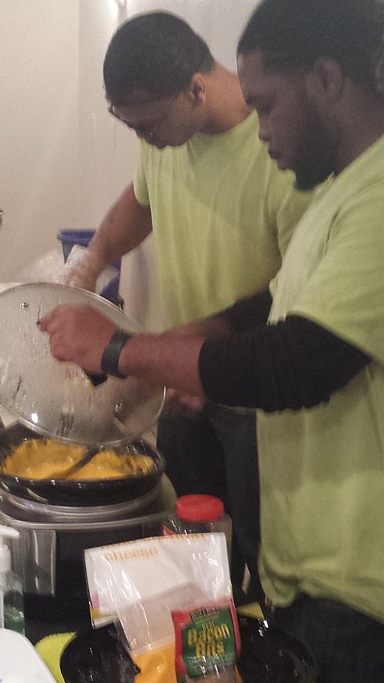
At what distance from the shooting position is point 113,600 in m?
0.90

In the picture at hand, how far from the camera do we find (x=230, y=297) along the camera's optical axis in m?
1.32

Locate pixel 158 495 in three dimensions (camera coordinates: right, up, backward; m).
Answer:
(-0.04, -0.20, -1.20)

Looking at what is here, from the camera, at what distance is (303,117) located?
1105mm

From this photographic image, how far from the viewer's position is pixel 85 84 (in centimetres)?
186

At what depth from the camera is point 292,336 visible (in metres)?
0.95

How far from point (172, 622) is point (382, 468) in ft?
0.94

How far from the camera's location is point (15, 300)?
4.36ft

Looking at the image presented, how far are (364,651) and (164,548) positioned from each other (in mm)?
285

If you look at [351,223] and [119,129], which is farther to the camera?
[119,129]

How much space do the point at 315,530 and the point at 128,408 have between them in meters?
0.38

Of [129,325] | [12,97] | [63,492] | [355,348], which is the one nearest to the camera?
[355,348]

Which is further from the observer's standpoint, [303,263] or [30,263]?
[30,263]

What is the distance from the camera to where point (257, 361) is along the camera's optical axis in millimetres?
972

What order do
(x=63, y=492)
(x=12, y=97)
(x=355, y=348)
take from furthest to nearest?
(x=12, y=97), (x=63, y=492), (x=355, y=348)

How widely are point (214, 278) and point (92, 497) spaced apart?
0.39 m

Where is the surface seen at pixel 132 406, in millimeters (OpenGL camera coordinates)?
(-85, -92, -1342)

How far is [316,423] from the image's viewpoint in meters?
1.05

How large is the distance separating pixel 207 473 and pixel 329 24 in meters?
0.66

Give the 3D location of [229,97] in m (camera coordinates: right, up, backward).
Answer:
(0.05, 0.31, -1.25)

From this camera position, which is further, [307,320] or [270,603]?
[270,603]

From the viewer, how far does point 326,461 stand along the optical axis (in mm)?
1050

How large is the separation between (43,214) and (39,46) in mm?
338
